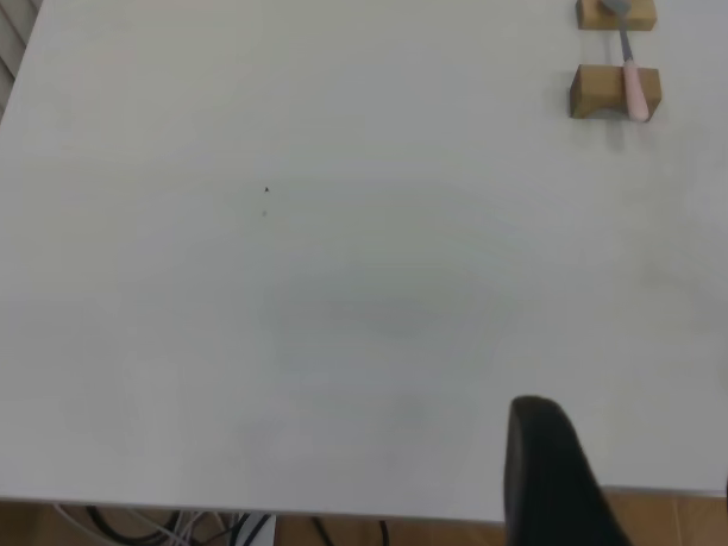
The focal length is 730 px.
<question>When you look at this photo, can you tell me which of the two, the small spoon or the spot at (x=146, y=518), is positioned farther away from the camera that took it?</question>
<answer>the spot at (x=146, y=518)</answer>
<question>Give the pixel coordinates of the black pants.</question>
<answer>I can't tell, because I don't see any black pants.</answer>
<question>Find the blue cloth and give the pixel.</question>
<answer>I can't spot any blue cloth.</answer>
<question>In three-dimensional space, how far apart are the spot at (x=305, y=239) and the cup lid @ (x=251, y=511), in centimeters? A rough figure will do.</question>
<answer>I'd need a view that shows the cup lid, and this one doesn't.</answer>
